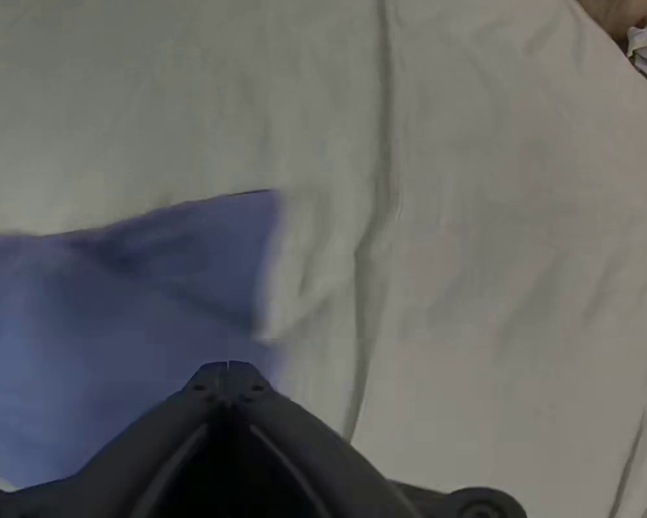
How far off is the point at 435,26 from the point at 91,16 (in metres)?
0.388

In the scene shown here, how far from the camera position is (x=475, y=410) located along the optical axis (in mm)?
201

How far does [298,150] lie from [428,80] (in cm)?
14.0

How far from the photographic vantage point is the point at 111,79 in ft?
0.857

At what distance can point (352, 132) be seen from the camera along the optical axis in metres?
0.259

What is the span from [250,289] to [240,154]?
3.81 inches

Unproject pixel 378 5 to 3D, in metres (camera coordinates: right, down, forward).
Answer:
(0.073, -0.258, 0.326)

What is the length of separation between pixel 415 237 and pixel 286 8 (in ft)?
0.865

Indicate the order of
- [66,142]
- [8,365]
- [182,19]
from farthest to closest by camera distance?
[182,19]
[66,142]
[8,365]

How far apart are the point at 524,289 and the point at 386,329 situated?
103 millimetres

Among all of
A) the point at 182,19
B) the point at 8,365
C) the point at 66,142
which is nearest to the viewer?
the point at 8,365

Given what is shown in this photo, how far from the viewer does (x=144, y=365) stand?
184 mm

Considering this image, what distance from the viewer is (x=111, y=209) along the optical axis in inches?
8.57

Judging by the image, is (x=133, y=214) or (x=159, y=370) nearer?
(x=159, y=370)

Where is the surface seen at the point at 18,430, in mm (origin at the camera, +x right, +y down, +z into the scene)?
(-176, 116, 157)

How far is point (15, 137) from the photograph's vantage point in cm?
23.1

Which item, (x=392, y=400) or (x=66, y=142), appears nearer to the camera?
(x=392, y=400)

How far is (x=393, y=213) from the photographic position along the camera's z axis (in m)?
0.237

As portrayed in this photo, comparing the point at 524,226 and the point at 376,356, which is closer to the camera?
the point at 376,356

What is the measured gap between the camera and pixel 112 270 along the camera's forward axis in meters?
0.204

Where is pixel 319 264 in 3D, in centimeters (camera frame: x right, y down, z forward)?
(-0.2, 0.3, 22.1)

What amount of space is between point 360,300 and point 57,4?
51.4cm

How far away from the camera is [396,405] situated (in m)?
0.198
